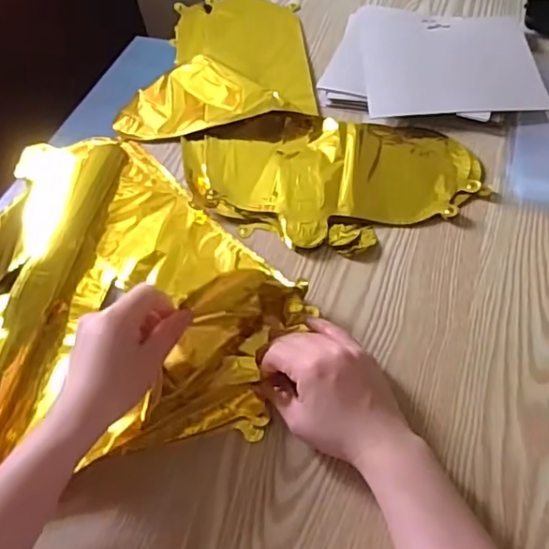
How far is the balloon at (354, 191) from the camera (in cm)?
58.7
